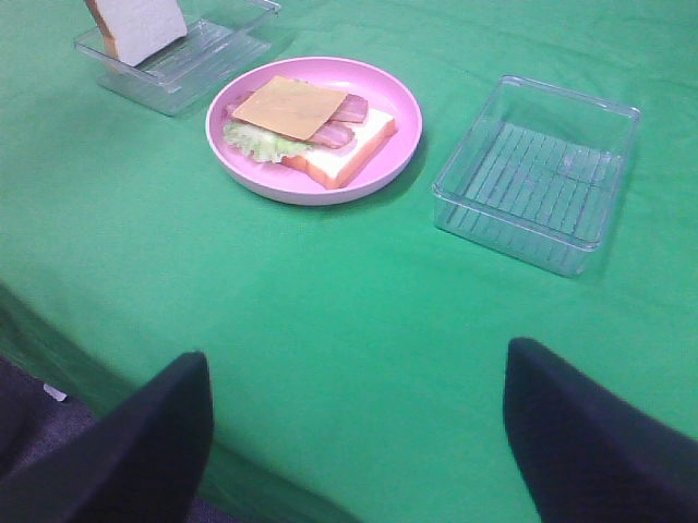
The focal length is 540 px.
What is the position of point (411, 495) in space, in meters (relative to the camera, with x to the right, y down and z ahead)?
(0.038, 0.153, 0.331)

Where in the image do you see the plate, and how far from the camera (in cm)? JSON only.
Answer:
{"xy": [404, 119], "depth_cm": 54.1}

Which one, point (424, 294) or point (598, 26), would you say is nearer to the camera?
point (424, 294)

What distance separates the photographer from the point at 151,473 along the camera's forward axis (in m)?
0.087

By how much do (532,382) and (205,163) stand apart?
454mm

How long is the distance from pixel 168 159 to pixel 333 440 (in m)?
0.307

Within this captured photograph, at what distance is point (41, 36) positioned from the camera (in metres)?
0.643

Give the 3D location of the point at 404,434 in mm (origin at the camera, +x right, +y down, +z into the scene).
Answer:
(36, 125, 354)

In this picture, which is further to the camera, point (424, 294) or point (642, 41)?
point (642, 41)

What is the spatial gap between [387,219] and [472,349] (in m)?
0.137

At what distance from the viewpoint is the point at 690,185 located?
1.655 feet

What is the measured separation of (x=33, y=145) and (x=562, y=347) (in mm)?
499

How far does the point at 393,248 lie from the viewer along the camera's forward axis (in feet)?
1.484

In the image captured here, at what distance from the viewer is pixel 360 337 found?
15.70 inches

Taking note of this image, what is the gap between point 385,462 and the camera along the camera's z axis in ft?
1.125

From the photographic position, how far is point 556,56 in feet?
2.094

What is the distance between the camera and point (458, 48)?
2.120 ft

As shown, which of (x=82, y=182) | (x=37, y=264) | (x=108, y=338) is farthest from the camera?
(x=82, y=182)
